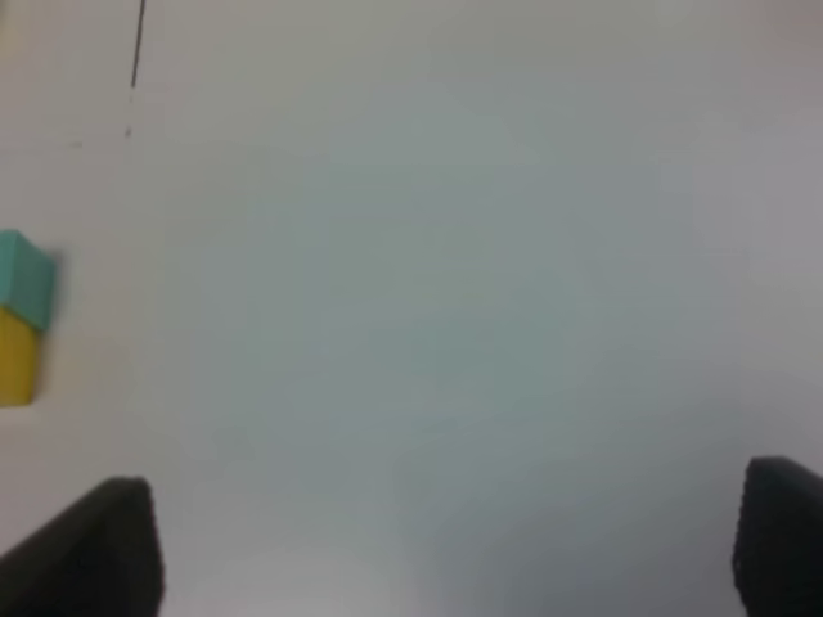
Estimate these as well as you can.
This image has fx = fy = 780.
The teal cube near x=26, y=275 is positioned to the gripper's left.
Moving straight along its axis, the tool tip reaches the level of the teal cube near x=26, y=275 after 27.0 cm.
